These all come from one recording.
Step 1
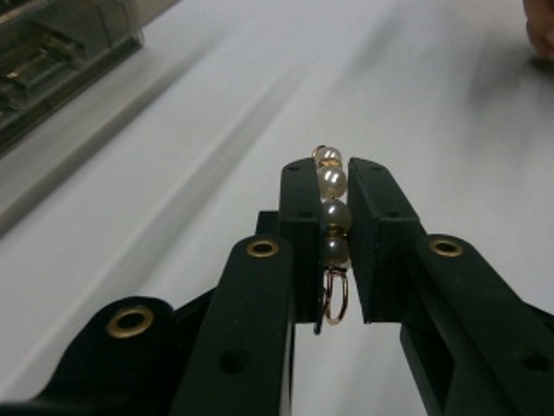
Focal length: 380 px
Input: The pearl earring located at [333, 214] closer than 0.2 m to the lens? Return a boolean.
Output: true
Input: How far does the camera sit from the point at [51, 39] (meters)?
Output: ~0.131 m
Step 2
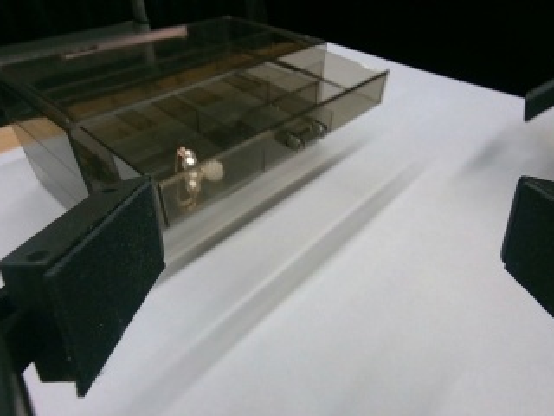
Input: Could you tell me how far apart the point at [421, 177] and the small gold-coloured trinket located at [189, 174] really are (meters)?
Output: ~0.247 m
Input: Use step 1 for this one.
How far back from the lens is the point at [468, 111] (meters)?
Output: ~0.250 m
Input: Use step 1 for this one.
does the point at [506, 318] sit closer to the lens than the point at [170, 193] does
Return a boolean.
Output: true
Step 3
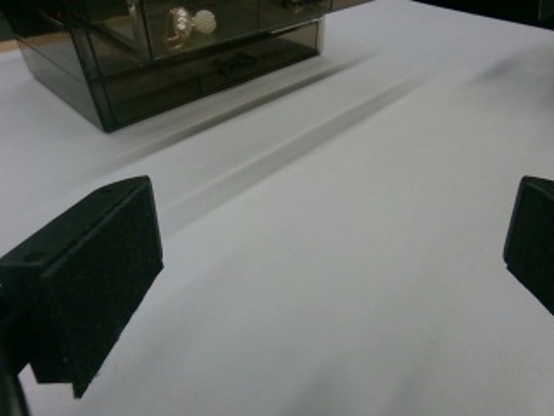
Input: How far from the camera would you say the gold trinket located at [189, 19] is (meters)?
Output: ~0.197 m
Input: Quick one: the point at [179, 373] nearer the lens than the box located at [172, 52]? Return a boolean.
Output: true
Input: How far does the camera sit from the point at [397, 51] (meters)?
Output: ~0.411 m
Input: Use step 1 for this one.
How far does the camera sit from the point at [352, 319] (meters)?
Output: ~0.169 m
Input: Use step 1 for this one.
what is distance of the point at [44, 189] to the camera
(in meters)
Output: ~0.205 m
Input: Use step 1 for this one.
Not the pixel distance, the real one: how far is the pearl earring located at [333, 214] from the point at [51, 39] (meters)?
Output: ~0.113 m
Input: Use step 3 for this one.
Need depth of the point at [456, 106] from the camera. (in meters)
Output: ~0.310 m
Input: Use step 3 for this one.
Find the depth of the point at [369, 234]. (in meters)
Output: ~0.195 m
